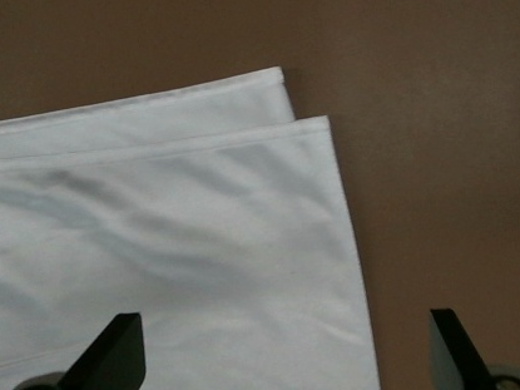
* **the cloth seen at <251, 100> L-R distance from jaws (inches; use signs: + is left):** 1.4
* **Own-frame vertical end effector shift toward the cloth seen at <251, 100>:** up
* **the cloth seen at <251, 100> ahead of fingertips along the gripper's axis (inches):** 7.3
